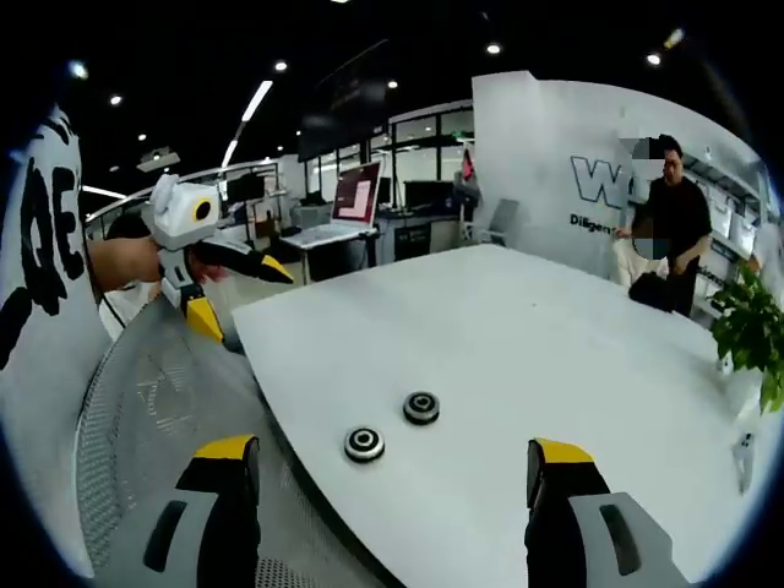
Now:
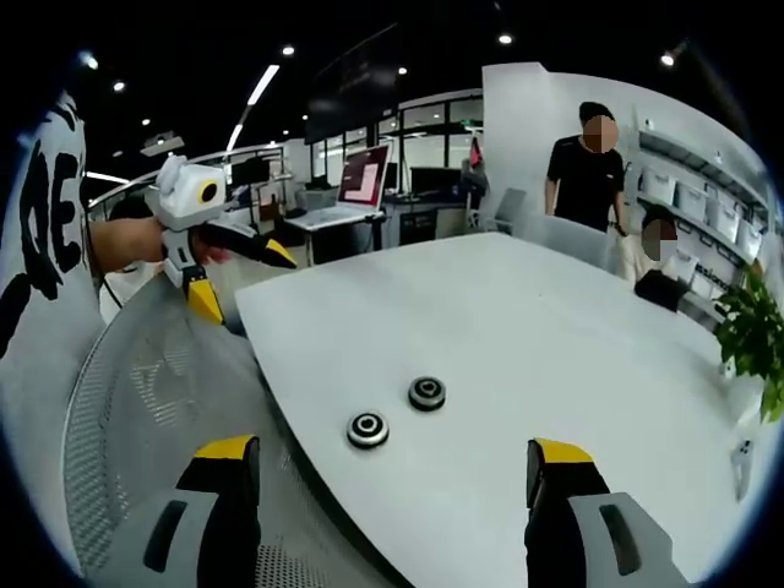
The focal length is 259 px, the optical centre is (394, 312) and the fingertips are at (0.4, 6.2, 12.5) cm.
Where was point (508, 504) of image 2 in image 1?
[505, 511]
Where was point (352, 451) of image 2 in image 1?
[350, 465]
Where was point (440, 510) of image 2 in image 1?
[436, 521]
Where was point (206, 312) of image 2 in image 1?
[205, 330]
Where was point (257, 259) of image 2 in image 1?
[254, 275]
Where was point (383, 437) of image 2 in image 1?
[379, 451]
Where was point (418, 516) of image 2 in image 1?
[414, 527]
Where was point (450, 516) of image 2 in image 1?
[446, 527]
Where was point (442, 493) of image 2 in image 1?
[438, 504]
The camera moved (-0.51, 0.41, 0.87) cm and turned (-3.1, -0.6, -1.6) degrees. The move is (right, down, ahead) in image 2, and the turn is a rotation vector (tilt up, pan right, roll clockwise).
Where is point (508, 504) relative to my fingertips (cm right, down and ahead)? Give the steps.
Same point in image 1: (505, 511)
Lens distortion: too large to triangulate
Depth ≈ 17.4 cm
Right of the camera ≈ 10.6 cm
Down from the camera ≈ 17.7 cm
Offset = (right, down, depth) − fingertips = (10.6, 17.7, 17.4) − (0.4, 6.2, 12.5) = (10.2, 11.5, 4.9) cm
Between the fingers? no
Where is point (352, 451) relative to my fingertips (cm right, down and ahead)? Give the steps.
Same point in image 1: (350, 465)
Lens distortion: too large to triangulate
Depth ≈ 23.1 cm
Right of the camera ≈ -4.2 cm
Down from the camera ≈ 13.9 cm
Offset = (right, down, depth) − fingertips = (-4.2, 13.9, 23.1) − (0.4, 6.2, 12.5) = (-4.6, 7.7, 10.6) cm
Between the fingers? no
